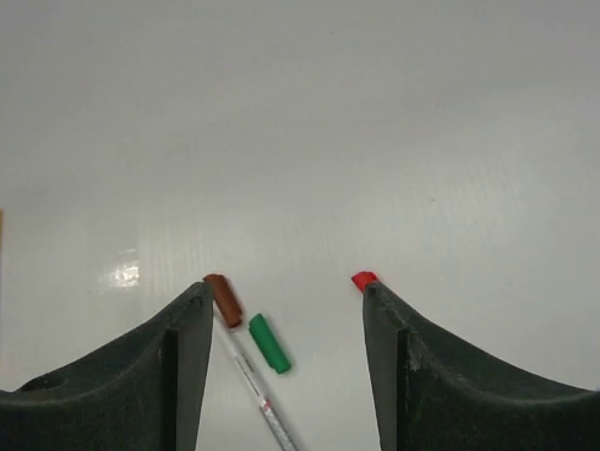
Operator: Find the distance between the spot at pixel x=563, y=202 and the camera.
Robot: ~30.8 cm
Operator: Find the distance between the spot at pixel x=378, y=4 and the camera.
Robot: ~38.8 cm
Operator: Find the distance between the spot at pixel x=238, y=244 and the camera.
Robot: ~35.5 cm
